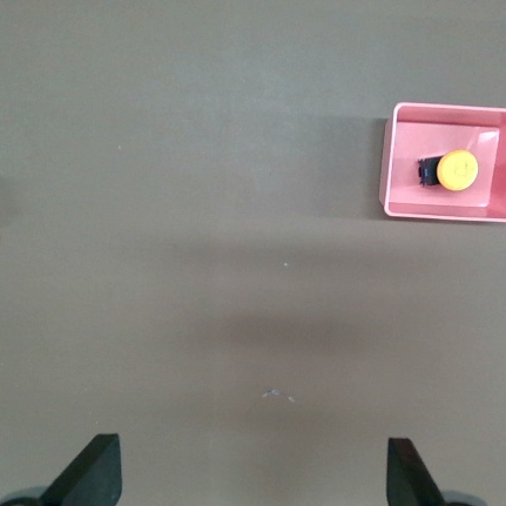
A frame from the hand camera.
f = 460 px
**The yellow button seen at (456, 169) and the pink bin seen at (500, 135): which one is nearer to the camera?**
the yellow button

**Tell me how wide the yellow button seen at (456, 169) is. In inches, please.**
1.5 in

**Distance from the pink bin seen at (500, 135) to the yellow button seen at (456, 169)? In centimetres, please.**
11.6 cm

